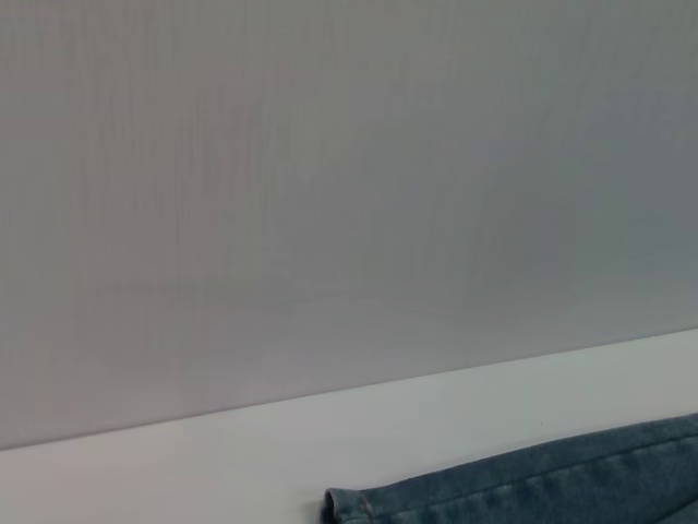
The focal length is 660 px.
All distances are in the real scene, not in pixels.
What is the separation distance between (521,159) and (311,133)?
0.107 m

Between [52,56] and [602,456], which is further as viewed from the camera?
[602,456]

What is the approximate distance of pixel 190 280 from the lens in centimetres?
29.8

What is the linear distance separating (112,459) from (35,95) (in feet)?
0.609

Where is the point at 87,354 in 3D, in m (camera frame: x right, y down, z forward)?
(-0.116, 0.041, 0.307)

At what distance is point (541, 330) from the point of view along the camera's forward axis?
40.7 cm

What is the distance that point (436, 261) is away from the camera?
34.0cm

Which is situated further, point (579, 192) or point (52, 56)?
point (579, 192)

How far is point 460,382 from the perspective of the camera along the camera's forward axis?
40.0 centimetres

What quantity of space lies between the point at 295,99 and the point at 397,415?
19.4 centimetres

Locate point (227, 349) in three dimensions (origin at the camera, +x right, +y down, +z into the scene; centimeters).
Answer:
(-5.7, 4.3, 33.3)

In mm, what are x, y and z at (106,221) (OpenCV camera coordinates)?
(-94, -17, 266)

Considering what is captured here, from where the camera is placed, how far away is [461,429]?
1.213ft

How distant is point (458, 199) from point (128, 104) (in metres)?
0.156

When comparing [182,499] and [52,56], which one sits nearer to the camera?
[52,56]

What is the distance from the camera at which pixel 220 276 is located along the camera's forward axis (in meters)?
0.302

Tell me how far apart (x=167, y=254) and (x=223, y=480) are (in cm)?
11.9

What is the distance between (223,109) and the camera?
0.252 metres

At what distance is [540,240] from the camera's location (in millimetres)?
355

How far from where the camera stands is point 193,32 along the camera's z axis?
0.231 meters

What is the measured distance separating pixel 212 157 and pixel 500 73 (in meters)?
0.125
